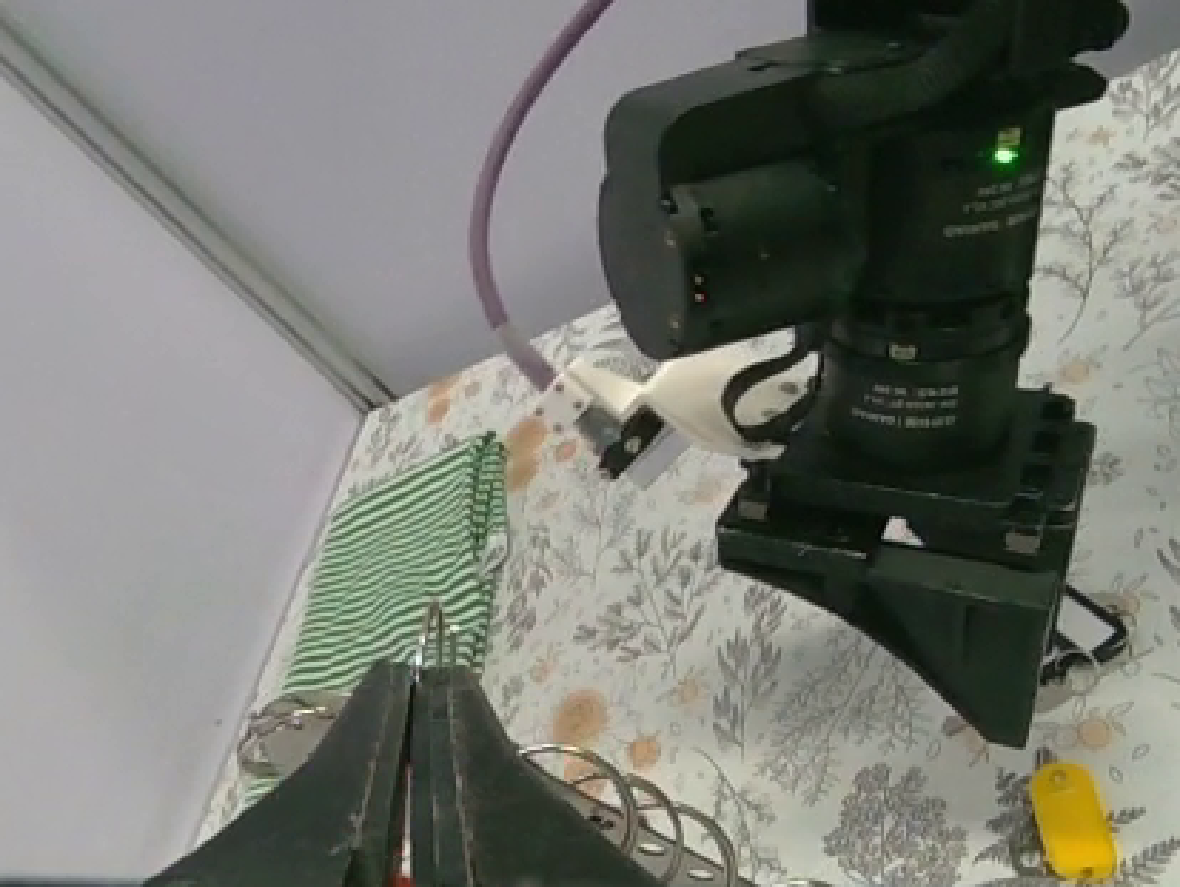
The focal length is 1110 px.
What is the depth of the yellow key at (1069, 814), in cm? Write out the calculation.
Actual span ≈ 4.7 cm
Endpoints: (1052, 762), (1092, 884)
Span in pixels = √((1092 − 1052)² + (884 − 762)²) = 128 px
Depth = focal length × actual span / span in pixels = 1110 × 4.7 / 128 = 40.8 cm
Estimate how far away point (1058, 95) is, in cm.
28.3
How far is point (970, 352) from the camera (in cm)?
31.1
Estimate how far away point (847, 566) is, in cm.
34.2
